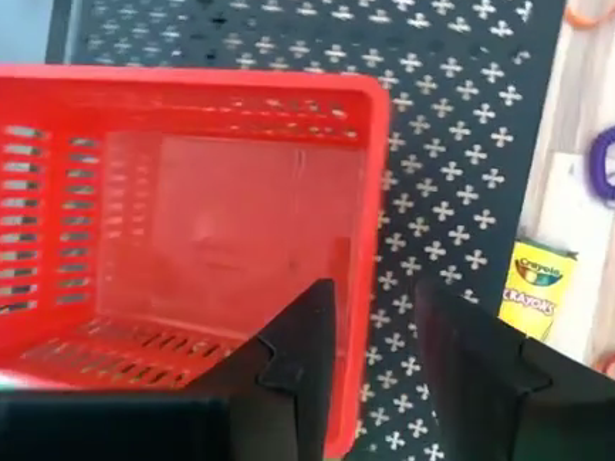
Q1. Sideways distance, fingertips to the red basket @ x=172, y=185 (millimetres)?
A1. Left by 83 millimetres.

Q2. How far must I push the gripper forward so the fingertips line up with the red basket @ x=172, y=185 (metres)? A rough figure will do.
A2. 0.10 metres.

